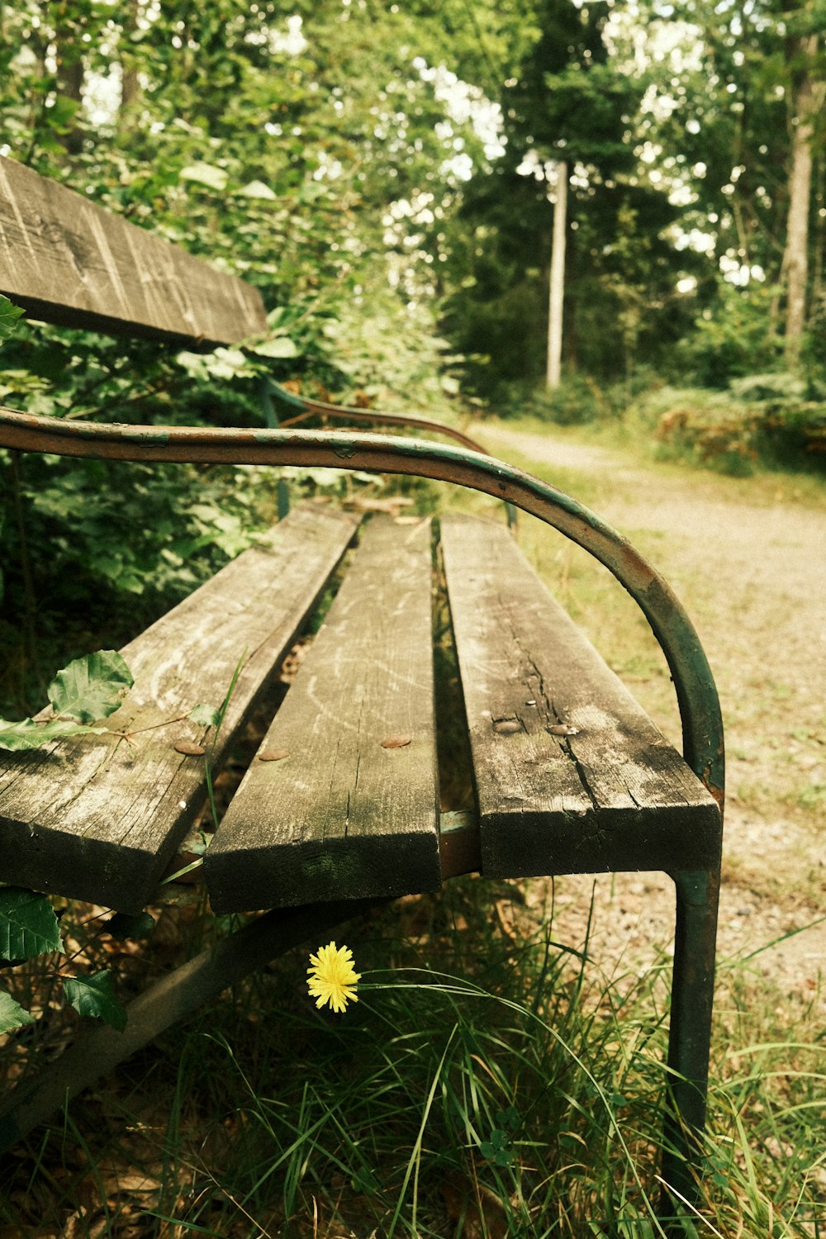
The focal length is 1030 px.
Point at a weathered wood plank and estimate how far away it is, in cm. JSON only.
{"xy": [342, 752], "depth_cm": 85.2}
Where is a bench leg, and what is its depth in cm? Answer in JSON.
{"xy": [689, 1033], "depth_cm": 83.0}
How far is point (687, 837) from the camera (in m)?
0.756
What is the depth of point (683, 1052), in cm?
83.3
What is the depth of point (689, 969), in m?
0.819
